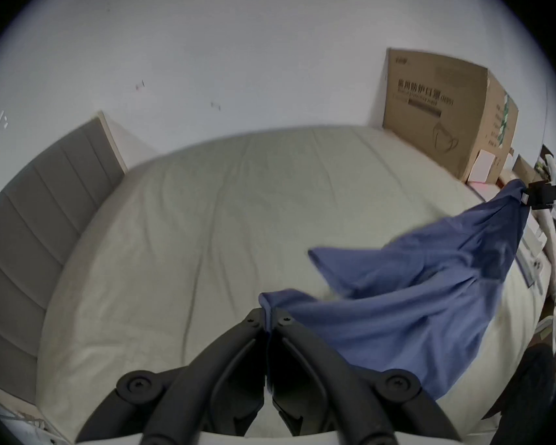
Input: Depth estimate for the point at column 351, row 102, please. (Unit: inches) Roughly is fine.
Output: 32in.
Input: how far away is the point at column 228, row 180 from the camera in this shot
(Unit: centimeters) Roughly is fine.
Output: 51cm.
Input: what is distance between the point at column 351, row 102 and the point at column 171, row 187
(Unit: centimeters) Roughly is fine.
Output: 96cm.
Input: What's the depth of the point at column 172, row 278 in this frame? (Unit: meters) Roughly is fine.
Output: 0.29m.
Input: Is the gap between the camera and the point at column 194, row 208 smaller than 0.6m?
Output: Yes.
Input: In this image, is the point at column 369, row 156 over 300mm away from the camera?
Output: Yes.
